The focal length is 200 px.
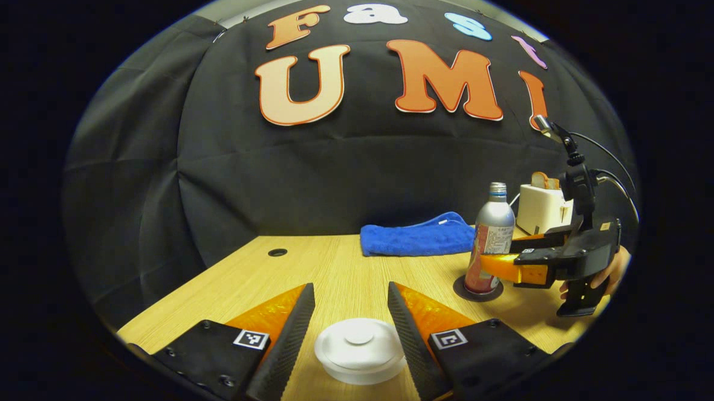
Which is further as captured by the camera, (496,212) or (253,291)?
(253,291)

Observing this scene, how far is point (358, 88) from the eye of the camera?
1.573ft

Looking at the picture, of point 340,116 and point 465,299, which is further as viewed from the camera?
point 340,116

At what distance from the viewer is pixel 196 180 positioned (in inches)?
19.83

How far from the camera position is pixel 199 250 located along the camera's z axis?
1.789 feet

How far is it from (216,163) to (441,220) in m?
0.79

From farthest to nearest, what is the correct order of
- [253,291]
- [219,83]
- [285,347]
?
[219,83] → [253,291] → [285,347]

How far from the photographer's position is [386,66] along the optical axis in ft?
1.47

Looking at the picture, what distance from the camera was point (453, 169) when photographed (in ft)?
1.78

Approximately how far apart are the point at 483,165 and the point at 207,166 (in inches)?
36.74

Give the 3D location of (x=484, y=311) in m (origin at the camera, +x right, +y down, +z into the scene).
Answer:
(0.198, 0.189, 0.198)

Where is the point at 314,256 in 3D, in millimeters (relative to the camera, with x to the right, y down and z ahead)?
(-113, 170, 485)

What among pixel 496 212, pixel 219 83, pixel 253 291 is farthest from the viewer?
pixel 219 83

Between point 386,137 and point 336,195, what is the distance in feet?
0.81

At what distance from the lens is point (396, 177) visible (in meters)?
0.56

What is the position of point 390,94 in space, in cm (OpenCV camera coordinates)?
(10.2, -35.2, 48.1)

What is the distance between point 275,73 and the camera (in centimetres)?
46.9

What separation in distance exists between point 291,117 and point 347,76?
8.83 inches

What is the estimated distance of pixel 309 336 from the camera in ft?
0.64

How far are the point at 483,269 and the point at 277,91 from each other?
73.0 centimetres

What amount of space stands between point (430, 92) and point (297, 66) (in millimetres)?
428

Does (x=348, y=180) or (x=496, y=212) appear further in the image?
(x=348, y=180)

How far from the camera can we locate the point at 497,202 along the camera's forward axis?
221mm
